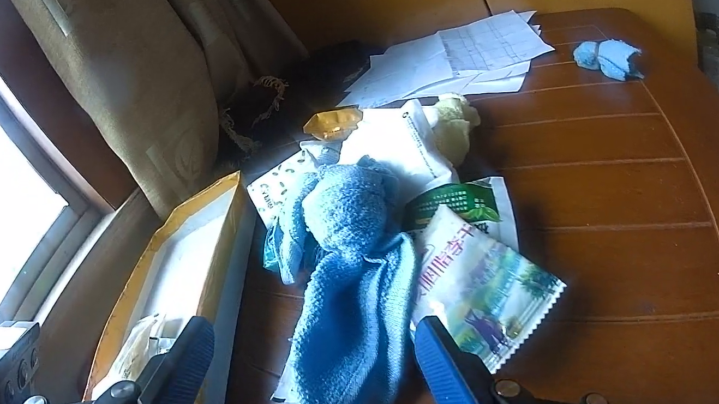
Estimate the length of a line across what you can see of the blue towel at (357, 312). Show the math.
Actual span ≈ 5.8 cm
Edge pixels: (298, 322), (411, 304)
Span in pixels = sqrt((411 - 298)^2 + (322 - 304)^2) = 114 px
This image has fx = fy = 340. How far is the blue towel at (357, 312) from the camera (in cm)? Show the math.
Distance = focal length * actual span / span in pixels = 340 * 5.8 / 114 = 17.3 cm
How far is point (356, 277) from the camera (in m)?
0.183
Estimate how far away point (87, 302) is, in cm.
41.1
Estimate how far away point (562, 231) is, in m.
0.171
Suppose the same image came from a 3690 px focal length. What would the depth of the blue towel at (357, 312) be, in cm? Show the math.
Distance = focal length * actual span / span in pixels = 3690 * 5.8 / 114 = 187.7 cm
